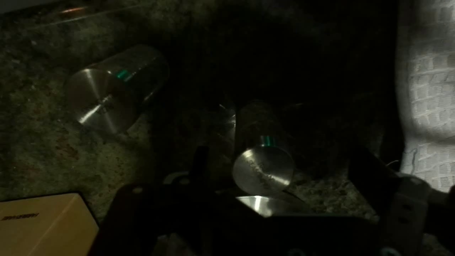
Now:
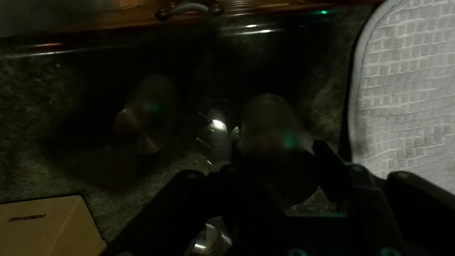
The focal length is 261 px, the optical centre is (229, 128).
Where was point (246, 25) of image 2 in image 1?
out of view
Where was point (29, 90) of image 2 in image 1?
[11, 74]
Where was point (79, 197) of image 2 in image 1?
[76, 195]
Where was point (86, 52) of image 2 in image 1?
[62, 25]
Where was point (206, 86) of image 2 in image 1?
[203, 57]
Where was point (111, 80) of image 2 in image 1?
[93, 57]
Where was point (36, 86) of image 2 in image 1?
[16, 69]
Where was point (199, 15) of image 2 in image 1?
out of view
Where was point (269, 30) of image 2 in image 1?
out of view
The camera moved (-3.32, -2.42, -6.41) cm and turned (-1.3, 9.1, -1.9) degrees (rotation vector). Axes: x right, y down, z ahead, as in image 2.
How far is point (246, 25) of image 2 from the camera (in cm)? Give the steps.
In image 1: out of view, so can't triangulate
Depth ≈ 26.8 cm
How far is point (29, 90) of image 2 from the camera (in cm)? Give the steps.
In image 1: (11, 74)
Lens distortion: small
Without the rotation = (11, 74) rotated by (1.3, -9.1, 1.9) degrees = (-70, 49)
Parallax in x = -70 - 29 = -99 px
Pixels from centre = -70 - 229 = -299 px
Depth = (focal length * move right - pixels from centre * move ahead) / parallax = (261 * (-3.32) - (-299) * (-6.41)) / (-99) = (-866.52 - 1916.59) / (-99) = -2783.11 / (-99) = 28.1 cm
